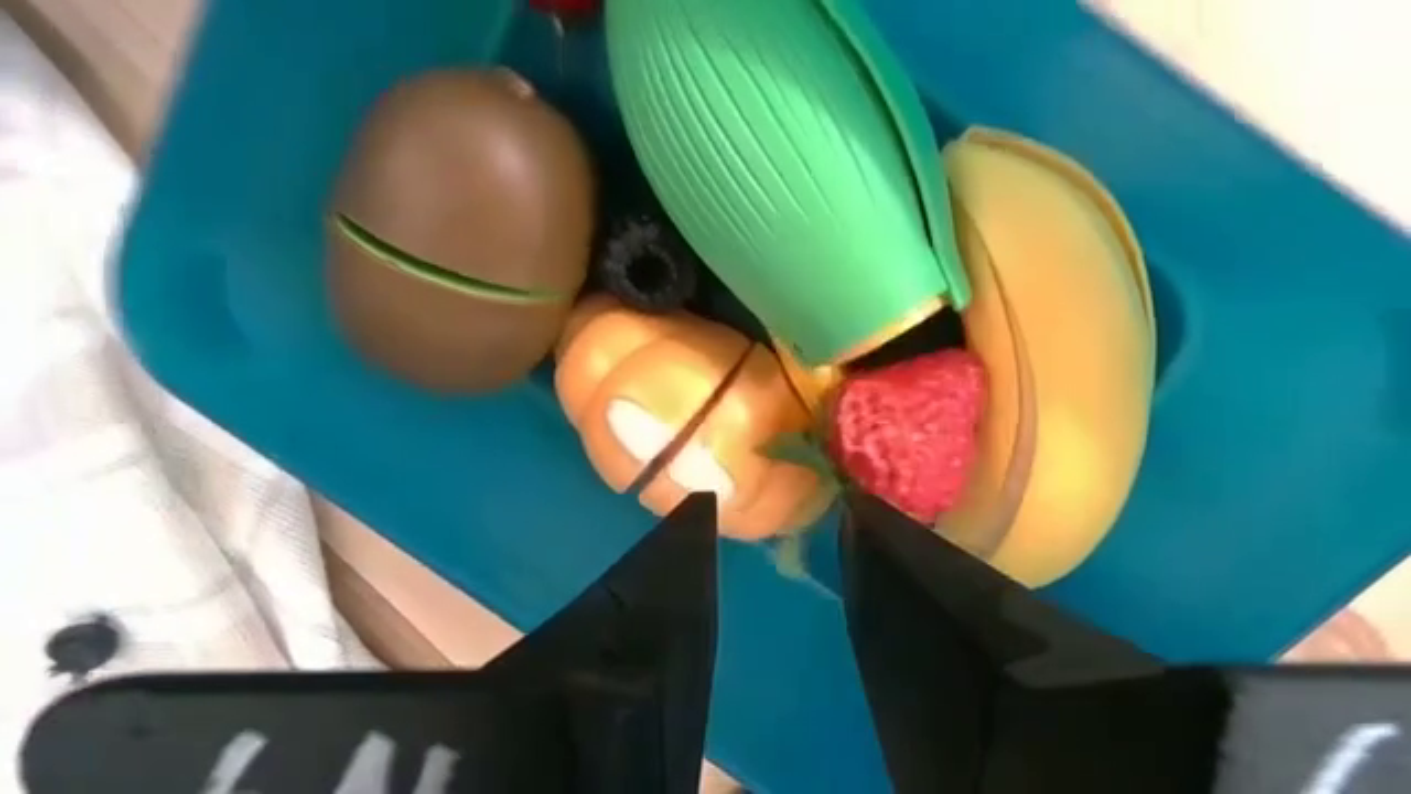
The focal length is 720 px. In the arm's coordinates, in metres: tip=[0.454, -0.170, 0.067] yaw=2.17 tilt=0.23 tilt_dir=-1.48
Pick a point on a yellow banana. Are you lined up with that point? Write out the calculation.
Yellow banana: at (1076, 351)
Where the gripper would land: (811, 443)
Gap right in the picture ≈ 0.048 m
Gap up in the picture ≈ 0.022 m
Picture right, in the arm's axes = (cos(yaw), sin(yaw)) = (cos(2.17), sin(2.17)) = (-0.564, 0.826)
Picture up, in the arm's axes = (-sin(yaw), cos(yaw)) = (-0.826, -0.564)
Move = gap right × picture right + gap up × picture up = 0.048 × (-0.564, 0.826) + 0.022 × (-0.826, -0.564) = (-0.045, 0.027) m
Goal = tip + move = (0.454, -0.170) + (-0.045, 0.027) = (0.409, -0.143) m
Length of the move = √((-0.045)² + 0.027²) = 0.052 m
Lined up (within 0.02 m)? 0.052 ≥ 0.02, so no
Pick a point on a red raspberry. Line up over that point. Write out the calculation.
Red raspberry: at (905, 431)
Where the gripper would land: (811, 443)
Gap right in the picture ≈ 0.018 m
Gap up in the picture ≈ 0.007 m
Picture right, in the arm's axes = (cos(yaw), sin(yaw)) = (cos(2.17), sin(2.17)) = (-0.564, 0.826)
Picture up, in the arm's axes = (-sin(yaw), cos(yaw)) = (-0.826, -0.564)
Move = gap right × picture right + gap up × picture up = 0.018 × (-0.564, 0.826) + 0.007 × (-0.826, -0.564) = (-0.016, 0.011) m
Goal = tip + move = (0.454, -0.170) + (-0.016, 0.011) = (0.438, -0.159) m
Length of the move = √((-0.016)² + 0.011²) = 0.019 m
Lined up before the move (within 0.02 m)? 0.019 < 0.02, so yes
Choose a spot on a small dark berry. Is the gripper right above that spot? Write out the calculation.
Small dark berry: at (642, 263)
Where the gripper would land: (811, 443)
Gap right in the picture ≈ -0.036 m
Gap up in the picture ≈ 0.036 m
Picture right, in the arm's axes = (cos(yaw), sin(yaw)) = (cos(2.17), sin(2.17)) = (-0.564, 0.826)
Picture up, in the arm's axes = (-sin(yaw), cos(yaw)) = (-0.826, -0.564)
Move = gap right × picture right + gap up × picture up = -0.036 × (-0.564, 0.826) + 0.036 × (-0.826, -0.564) = (-0.009, -0.050) m
Goal = tip + move = (0.454, -0.170) + (-0.009, -0.050) = (0.445, -0.220) m
Length of the move = √((-0.009)² + (-0.050)²) = 0.051 m
Lined up (within 0.02 m)? 0.051 ≥ 0.02, so no
